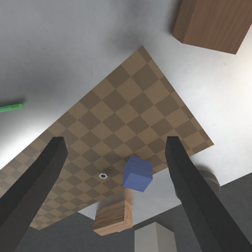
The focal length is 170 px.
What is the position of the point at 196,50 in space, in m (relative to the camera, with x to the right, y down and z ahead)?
(0.091, -0.098, 0.220)

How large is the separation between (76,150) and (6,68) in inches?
6.71

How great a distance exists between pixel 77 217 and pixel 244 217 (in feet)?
5.32

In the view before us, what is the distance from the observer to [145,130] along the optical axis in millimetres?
296

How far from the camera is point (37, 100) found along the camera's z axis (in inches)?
10.69

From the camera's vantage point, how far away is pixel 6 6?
202 mm

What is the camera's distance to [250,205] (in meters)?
1.51

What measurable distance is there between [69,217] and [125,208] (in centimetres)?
165.6

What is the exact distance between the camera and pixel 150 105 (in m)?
0.27

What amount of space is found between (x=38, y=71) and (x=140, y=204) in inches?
14.23

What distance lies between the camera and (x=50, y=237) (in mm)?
2027

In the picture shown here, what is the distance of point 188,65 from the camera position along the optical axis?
232mm

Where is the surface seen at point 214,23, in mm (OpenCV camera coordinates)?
(81, -94, 156)

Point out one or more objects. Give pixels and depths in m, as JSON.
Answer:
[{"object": "block", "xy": [214, 24], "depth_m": 0.156}, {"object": "nut", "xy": [103, 174], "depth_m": 0.364}]

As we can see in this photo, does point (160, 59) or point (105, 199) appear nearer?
point (160, 59)

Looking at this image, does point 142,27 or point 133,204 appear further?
point 133,204

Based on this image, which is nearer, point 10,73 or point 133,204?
point 10,73

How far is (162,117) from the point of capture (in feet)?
0.92
